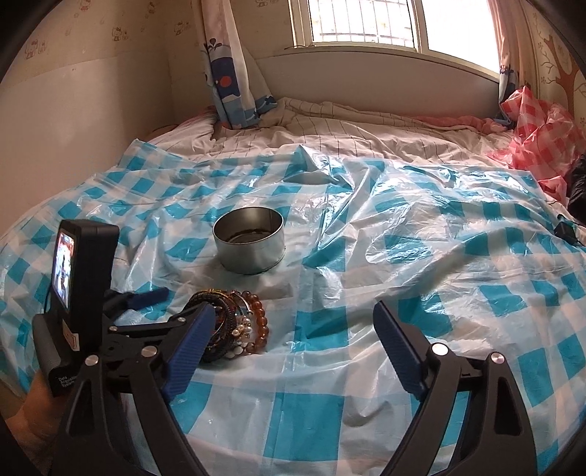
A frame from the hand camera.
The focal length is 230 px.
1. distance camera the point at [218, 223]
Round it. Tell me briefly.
The point at [218, 223] sits 31 centimeters from the camera.
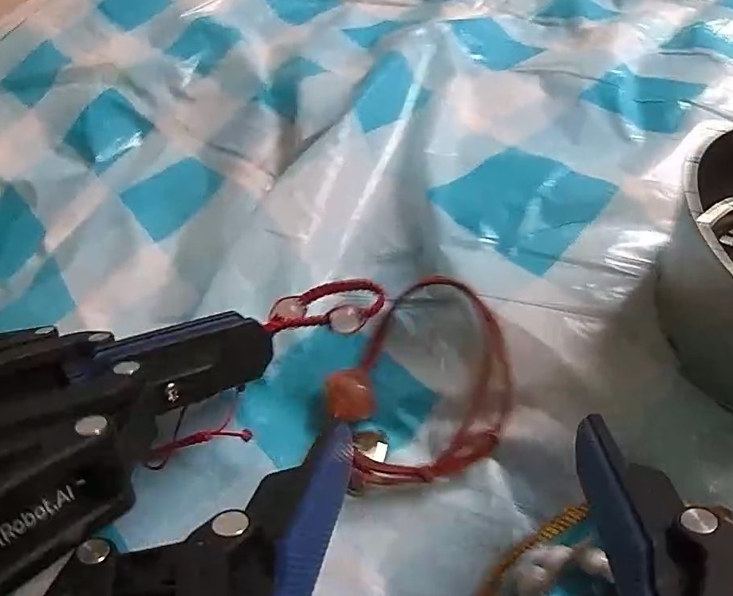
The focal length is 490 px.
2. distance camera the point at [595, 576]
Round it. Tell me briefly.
The point at [595, 576] sits 10 centimeters from the camera.
